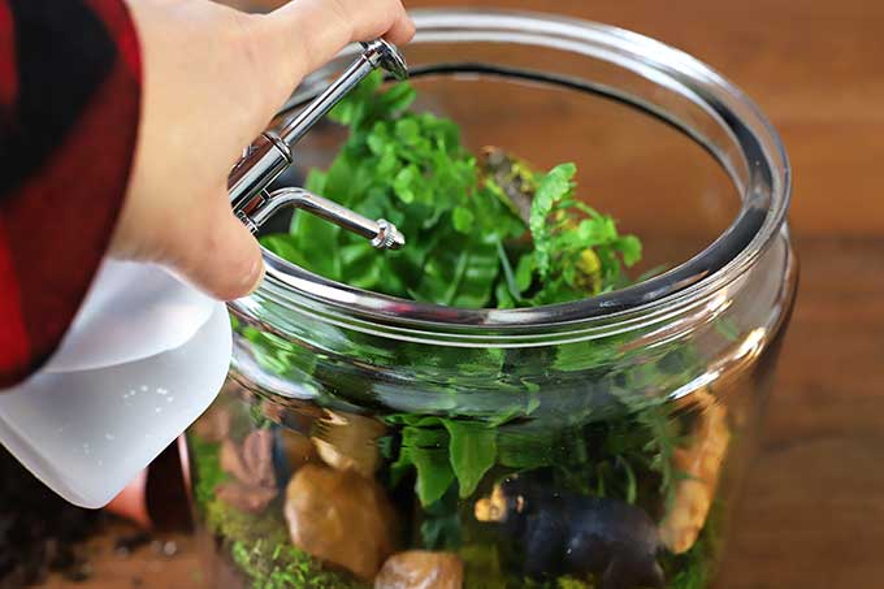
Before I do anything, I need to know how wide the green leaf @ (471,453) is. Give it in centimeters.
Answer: about 1.5 centimeters
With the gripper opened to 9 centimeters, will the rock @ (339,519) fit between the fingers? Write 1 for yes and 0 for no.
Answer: 1
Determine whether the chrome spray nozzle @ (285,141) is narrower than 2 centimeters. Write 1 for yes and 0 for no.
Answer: 0
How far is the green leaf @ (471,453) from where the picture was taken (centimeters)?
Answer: about 58.3 centimeters
